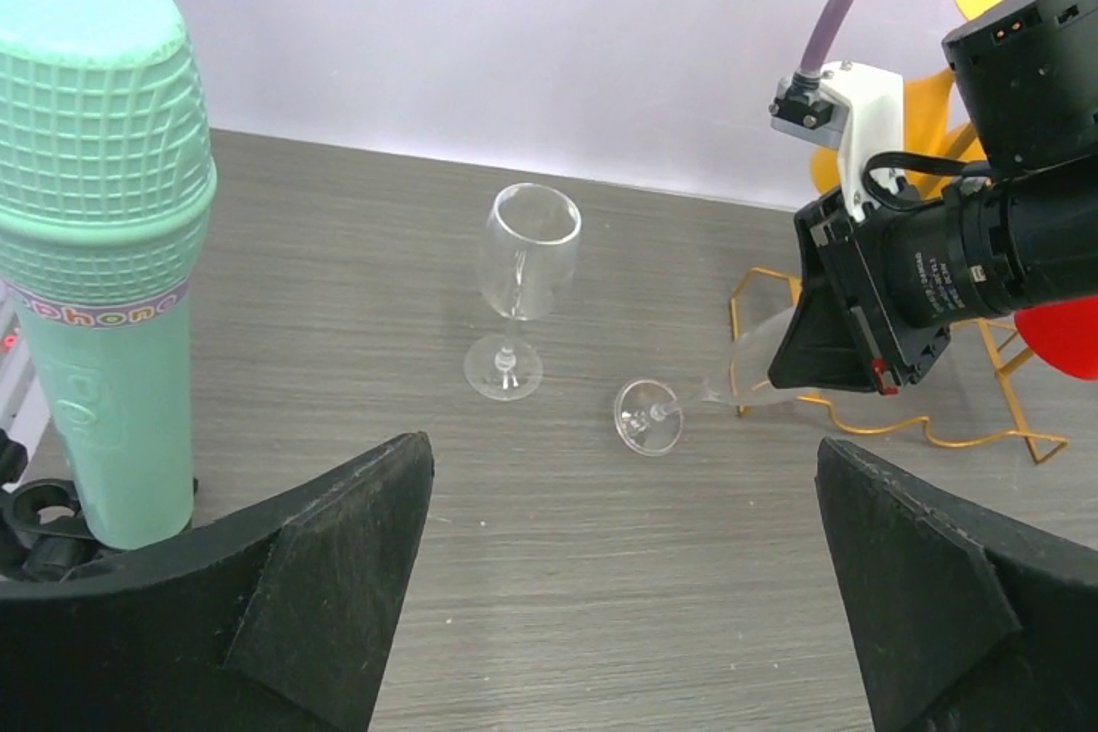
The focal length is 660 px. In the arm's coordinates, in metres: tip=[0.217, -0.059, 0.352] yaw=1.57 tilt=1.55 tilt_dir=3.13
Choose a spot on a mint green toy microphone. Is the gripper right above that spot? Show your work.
Mint green toy microphone: at (102, 174)
Going straight down, the gripper lands at: (479, 729)
Gap right in the picture ≈ -0.108 m
Gap up in the picture ≈ 0.026 m
Picture right, in the arm's axes = (cos(yaw), sin(yaw)) = (cos(1.57), sin(1.57)) = (0.001, 1.000)
Picture up, in the arm's axes = (-sin(yaw), cos(yaw)) = (-1.000, 0.001)
Move = gap right × picture right + gap up × picture up = -0.108 × (0.001, 1.000) + 0.026 × (-1.000, 0.001) = (-0.026, -0.108) m
Goal = tip + move = (0.217, -0.059) + (-0.026, -0.108) = (0.191, -0.167) m
Distance to move = √((-0.026)² + (-0.108)²) = 0.111 m
Lined up (within 0.02 m)? 0.111 ≥ 0.02, so no
